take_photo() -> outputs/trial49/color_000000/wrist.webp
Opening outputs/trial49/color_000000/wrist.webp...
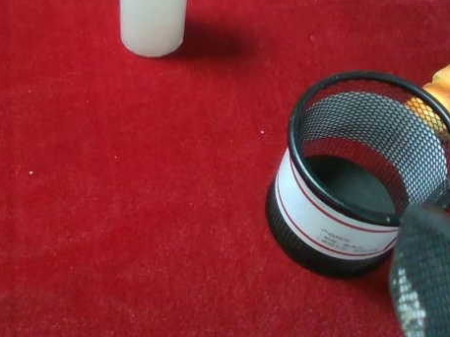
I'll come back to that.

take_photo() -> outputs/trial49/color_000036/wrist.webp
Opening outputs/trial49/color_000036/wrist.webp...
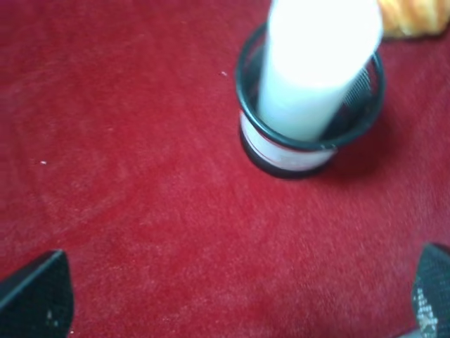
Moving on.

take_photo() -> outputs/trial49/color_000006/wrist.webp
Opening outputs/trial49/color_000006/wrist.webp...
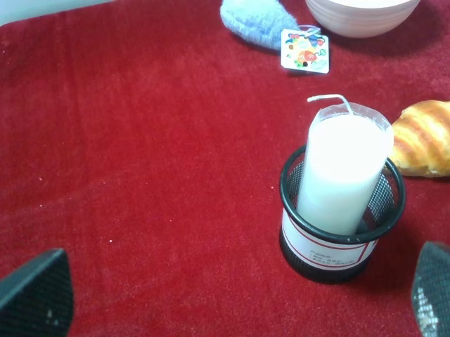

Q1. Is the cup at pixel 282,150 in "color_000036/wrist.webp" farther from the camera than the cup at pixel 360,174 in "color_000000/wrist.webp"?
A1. No

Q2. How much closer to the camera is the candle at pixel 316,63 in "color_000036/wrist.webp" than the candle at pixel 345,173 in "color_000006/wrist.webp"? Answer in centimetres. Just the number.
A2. 6.0

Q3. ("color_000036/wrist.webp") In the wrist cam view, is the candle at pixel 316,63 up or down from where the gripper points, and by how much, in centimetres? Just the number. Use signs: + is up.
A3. +4.4

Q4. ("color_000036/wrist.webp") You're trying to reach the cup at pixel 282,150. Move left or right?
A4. right

